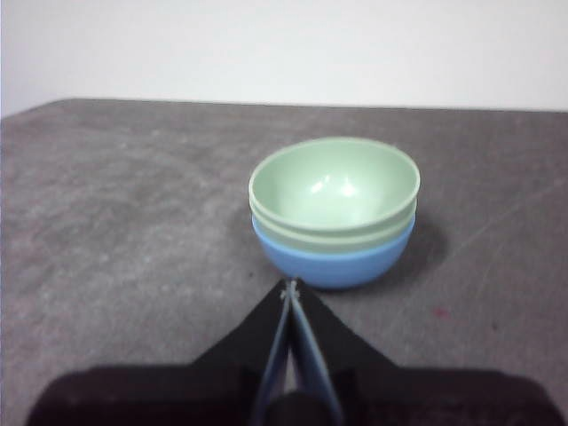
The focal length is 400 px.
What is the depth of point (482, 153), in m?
0.532
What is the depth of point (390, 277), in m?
0.344
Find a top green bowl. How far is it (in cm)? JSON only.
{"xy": [326, 185], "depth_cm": 37.8}
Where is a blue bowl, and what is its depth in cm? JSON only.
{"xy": [330, 271], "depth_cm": 29.2}
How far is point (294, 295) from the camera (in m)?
0.115
